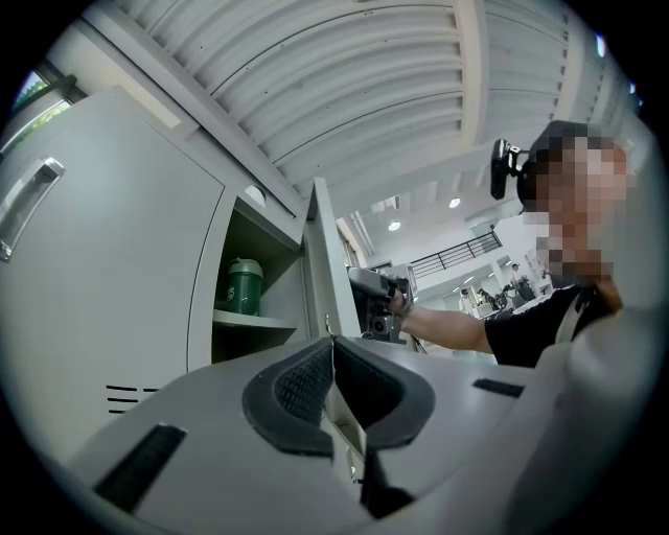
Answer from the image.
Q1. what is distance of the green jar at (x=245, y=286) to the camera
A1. Around 0.322 meters

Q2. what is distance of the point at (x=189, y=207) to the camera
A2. Around 0.174 meters

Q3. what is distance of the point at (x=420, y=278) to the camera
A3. Around 5.842 meters

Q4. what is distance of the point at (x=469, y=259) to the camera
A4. Around 5.188 meters

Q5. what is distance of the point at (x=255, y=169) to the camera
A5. Around 0.988 meters

